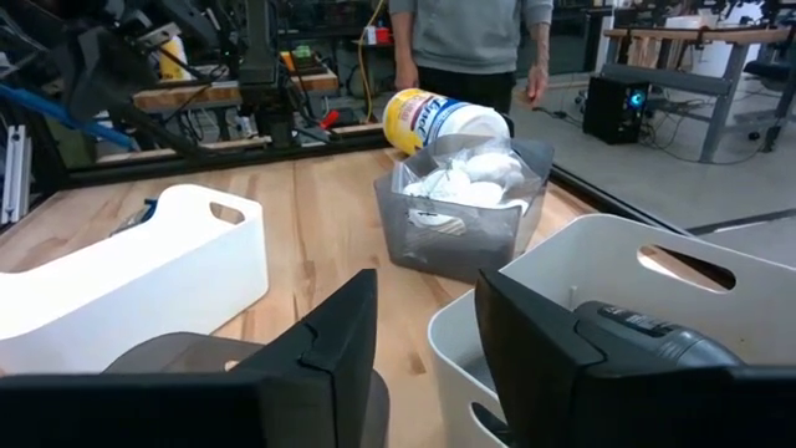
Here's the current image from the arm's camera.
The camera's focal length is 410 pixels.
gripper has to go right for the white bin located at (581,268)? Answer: Yes
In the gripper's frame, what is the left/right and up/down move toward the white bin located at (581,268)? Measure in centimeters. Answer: Right 13.5 centimetres; down 9.1 centimetres
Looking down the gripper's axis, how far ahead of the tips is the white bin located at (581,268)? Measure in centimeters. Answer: 18.9 centimetres
